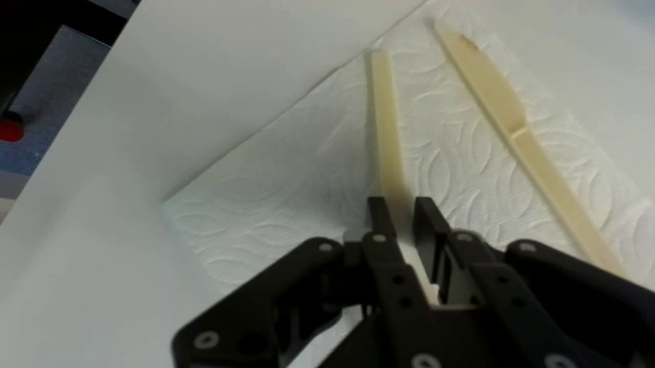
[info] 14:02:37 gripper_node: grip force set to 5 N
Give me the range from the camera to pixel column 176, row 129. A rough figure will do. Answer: about 19 cm
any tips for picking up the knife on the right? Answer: grip it gently around the handle and lift straight up so it doesn't drag the napkin along.
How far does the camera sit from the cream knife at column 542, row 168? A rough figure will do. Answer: about 18 cm
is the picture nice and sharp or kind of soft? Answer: it's a bit soft and blurry overall, though the main shapes are still easy to make out.
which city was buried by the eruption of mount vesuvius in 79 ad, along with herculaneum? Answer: pompeii
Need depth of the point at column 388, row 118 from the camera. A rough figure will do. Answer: about 18 cm
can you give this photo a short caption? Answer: a black robot gripper reaches over pale cream utensils lying on a white napkin.
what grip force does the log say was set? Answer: the log says the grip force was set to 5 N.
